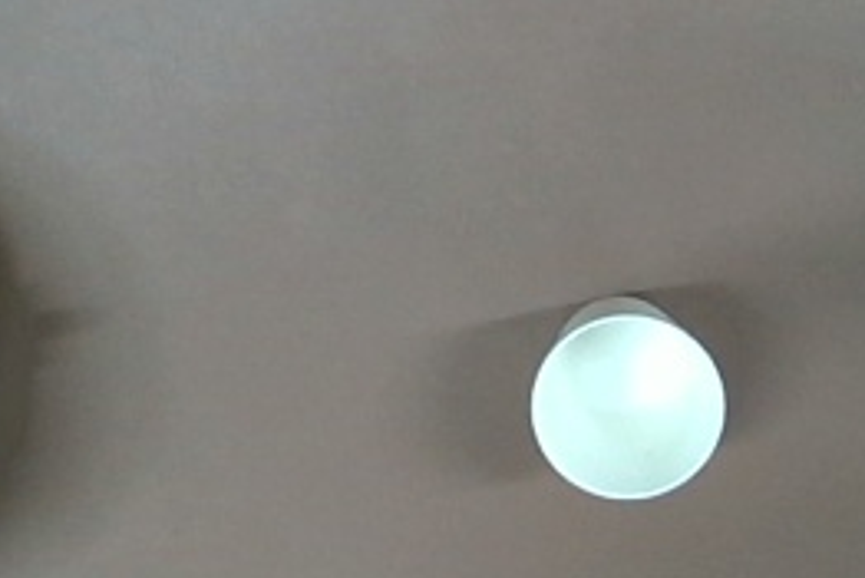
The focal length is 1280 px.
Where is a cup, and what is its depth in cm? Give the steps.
Location: (628, 407)
Opposite edges: (549, 358), (712, 452)
Apparent size = sqrt((712 - 549)**2 + (452 - 358)**2) = 188 px
Real size ~ 7.5 cm
Depth = focal length * real size / apparent size = 1280 * 7.5 / 188 = 51.1 cm
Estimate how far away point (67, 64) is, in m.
0.583
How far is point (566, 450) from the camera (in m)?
0.519
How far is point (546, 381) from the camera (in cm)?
52.0
